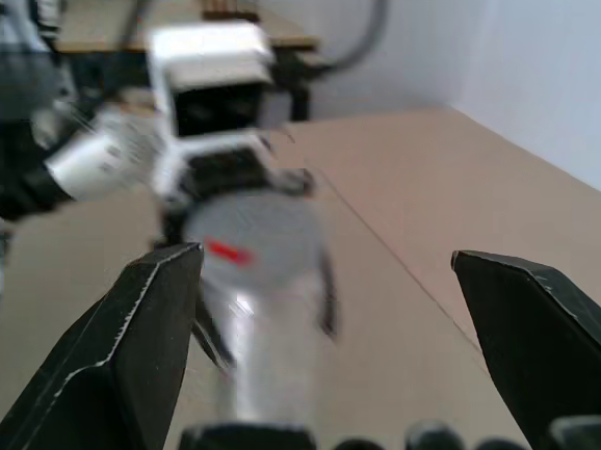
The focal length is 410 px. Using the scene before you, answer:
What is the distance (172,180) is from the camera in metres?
0.194

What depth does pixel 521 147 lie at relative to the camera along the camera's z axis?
2.448 feet

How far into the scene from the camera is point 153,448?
0.222 ft

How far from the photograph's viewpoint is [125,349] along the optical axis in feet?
0.200

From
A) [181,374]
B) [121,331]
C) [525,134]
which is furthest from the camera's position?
[525,134]

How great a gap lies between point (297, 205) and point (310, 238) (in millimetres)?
22

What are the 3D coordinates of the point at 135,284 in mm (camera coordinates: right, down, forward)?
(-28, 10, 71)

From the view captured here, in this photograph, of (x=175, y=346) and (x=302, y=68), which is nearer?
(x=175, y=346)

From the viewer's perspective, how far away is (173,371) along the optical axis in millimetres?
79

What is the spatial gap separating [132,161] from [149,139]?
0.019 meters

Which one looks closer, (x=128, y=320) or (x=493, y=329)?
(x=128, y=320)

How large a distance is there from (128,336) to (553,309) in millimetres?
68

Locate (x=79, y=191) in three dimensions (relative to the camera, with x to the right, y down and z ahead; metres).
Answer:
(-0.149, -0.023, 0.275)

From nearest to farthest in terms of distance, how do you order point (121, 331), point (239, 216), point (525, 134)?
point (121, 331)
point (239, 216)
point (525, 134)

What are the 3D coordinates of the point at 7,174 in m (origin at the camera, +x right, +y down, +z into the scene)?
(-0.184, -0.032, 0.256)

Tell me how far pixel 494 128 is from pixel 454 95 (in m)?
0.127

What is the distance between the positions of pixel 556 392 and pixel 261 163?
0.506 feet

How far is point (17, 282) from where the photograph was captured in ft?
1.305

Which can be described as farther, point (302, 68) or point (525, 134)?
point (525, 134)

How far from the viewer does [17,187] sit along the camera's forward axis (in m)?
0.261

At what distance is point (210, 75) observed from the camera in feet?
0.541

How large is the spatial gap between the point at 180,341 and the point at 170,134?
0.429 feet

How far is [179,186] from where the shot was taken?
0.190m
